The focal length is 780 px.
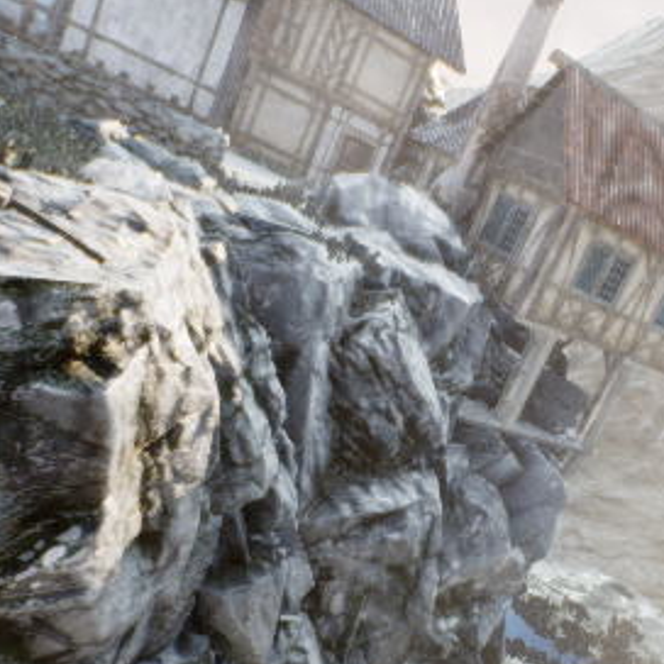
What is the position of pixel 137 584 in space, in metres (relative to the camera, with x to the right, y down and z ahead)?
(-1.85, 2.52, 7.93)

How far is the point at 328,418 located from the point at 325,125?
58.0 ft

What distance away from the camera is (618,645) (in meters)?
24.9

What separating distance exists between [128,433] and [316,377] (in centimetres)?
578

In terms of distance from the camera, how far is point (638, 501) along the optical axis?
1412 inches

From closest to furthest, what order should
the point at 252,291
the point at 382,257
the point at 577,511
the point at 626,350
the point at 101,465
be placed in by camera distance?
the point at 101,465
the point at 252,291
the point at 382,257
the point at 626,350
the point at 577,511

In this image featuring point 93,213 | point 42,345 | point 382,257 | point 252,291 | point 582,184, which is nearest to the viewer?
point 42,345

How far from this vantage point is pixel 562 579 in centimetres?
2899

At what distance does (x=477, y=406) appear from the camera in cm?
2183

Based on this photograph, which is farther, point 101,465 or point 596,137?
point 596,137

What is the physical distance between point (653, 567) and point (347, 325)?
23881mm

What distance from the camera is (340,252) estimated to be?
1360 centimetres

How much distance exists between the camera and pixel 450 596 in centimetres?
1762

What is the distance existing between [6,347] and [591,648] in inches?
966

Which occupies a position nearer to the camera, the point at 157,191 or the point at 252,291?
the point at 157,191

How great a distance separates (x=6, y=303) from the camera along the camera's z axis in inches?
229

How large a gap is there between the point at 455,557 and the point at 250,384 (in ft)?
28.0

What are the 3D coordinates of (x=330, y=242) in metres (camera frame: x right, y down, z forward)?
(0.09, -1.41, 13.55)

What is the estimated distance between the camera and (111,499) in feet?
22.6

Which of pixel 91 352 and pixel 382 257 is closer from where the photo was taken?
pixel 91 352

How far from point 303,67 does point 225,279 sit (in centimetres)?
1939

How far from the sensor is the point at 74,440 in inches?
247

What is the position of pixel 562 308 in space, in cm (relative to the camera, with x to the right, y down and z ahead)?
(603, -59, 1980)
